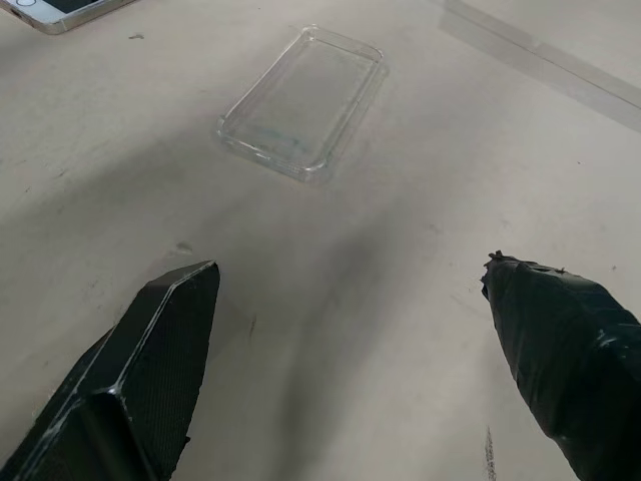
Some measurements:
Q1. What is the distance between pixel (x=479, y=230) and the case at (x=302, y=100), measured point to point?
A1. 12.3 centimetres

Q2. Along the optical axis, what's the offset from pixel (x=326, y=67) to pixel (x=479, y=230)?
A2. Close to -6.4 centimetres.

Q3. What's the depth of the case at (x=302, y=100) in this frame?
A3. Around 23.1 centimetres.

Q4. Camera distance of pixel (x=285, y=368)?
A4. Somewhere near 13.9 centimetres.

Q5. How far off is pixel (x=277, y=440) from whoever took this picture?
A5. The depth is 12.4 centimetres.

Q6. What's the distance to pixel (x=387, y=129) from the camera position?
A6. It's roughly 22.5 centimetres from the lens.

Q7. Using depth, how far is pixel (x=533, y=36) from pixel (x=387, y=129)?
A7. 18.0 centimetres

